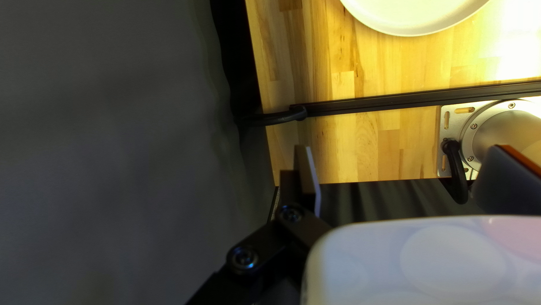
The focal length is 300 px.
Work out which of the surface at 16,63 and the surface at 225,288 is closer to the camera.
Of the surface at 16,63 and the surface at 225,288, the lower depth value goes to the surface at 225,288.
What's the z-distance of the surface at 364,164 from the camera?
The camera sees the surface at 364,164 at a depth of 54.0 centimetres.
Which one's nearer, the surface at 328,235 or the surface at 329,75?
Of the surface at 329,75 and the surface at 328,235, the one nearer the lens is the surface at 328,235.
